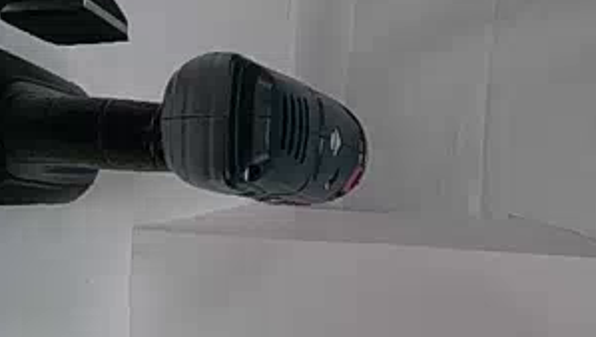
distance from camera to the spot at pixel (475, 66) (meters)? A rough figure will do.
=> 0.85 m
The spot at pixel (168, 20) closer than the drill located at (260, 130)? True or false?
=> false
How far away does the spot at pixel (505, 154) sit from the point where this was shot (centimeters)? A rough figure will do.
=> 83 cm
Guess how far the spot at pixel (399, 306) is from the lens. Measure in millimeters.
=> 301 mm
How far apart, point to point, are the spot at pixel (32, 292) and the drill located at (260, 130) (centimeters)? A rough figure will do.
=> 20 cm
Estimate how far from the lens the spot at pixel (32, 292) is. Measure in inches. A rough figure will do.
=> 10 in
